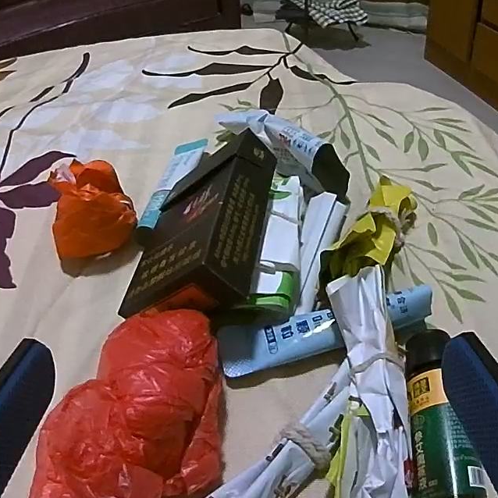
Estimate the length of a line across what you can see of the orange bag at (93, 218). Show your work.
Actual span ≈ 4.9 cm
Opposite edges: (90, 160), (96, 258)
Apparent span = √((96 − 90)² + (258 − 160)²) = 98 px
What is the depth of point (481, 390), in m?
0.087
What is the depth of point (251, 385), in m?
0.174
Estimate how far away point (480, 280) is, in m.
0.204
